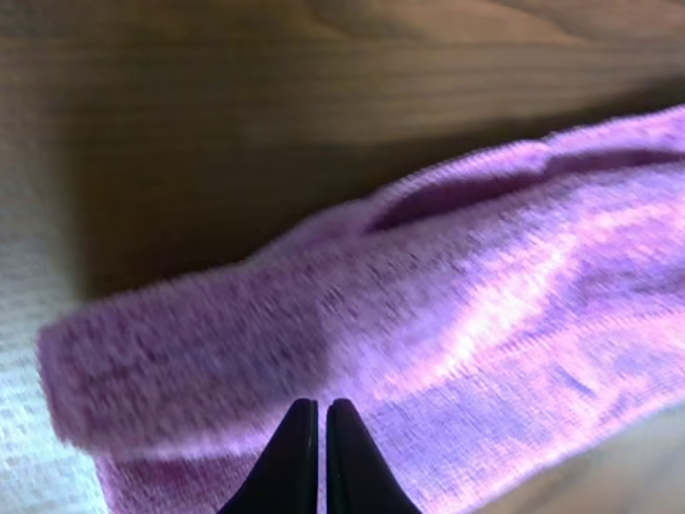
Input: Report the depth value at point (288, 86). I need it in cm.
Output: Approx. 13.2 centimeters.
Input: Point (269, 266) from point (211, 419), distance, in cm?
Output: Approx. 3.6 centimeters.
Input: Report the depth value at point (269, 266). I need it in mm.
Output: Approx. 109 millimeters.
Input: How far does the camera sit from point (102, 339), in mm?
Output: Approx. 85 millimeters.
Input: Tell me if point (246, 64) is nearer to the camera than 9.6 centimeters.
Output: No.
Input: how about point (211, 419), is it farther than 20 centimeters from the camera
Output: No.
